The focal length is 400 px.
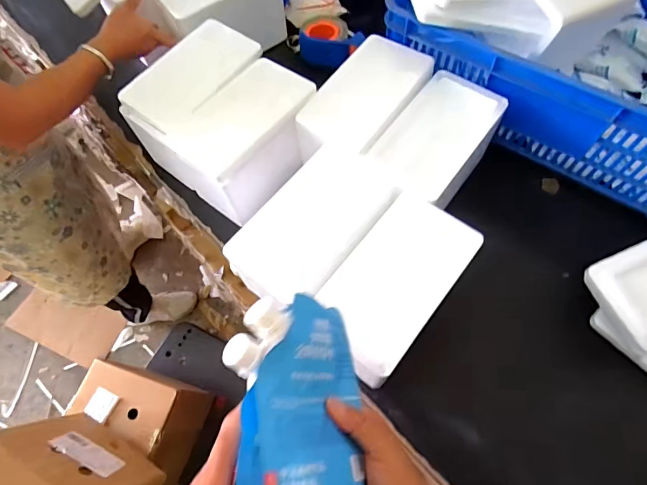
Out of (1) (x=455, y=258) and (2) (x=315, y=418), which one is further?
(1) (x=455, y=258)

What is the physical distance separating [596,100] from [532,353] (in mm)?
364

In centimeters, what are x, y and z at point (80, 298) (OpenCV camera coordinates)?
(-63.5, 14.7, 104.6)

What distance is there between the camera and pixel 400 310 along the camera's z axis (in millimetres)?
489

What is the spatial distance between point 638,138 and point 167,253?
143.9 centimetres

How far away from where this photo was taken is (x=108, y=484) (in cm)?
69.0

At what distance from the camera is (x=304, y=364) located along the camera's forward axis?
32.8 cm

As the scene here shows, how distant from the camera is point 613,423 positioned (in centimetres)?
53.2

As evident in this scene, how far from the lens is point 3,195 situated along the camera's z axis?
728 mm

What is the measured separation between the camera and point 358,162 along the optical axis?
1.901 ft

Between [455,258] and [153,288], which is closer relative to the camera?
[455,258]

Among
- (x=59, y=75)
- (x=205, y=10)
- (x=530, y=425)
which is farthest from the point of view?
(x=205, y=10)

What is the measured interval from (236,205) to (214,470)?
1.298 feet

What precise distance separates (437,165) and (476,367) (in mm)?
298

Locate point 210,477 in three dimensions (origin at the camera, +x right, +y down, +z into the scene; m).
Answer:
(-0.085, 0.176, 0.301)

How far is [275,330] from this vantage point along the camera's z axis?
0.31 metres

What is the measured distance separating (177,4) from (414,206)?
23.27 inches

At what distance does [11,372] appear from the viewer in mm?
1399

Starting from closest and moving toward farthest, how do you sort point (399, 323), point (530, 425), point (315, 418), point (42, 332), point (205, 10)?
point (315, 418) → point (399, 323) → point (530, 425) → point (205, 10) → point (42, 332)

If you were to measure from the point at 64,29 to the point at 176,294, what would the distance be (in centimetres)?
85.4

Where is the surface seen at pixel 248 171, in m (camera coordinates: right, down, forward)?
(-0.113, -0.108, 0.604)

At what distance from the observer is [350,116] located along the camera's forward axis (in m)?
0.60
